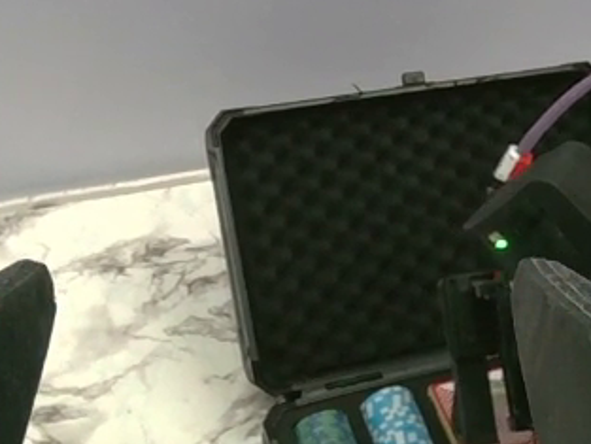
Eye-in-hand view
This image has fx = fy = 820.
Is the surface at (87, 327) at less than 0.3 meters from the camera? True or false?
false
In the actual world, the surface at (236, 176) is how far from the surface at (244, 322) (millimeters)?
I'd say 107 millimeters.
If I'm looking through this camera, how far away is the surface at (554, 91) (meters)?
Roughly 0.667 meters from the viewpoint.
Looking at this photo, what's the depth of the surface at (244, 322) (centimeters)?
Estimated at 60.4 centimeters.
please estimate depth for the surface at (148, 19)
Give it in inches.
26.7 inches from the camera.
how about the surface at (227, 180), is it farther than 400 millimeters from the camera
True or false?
true
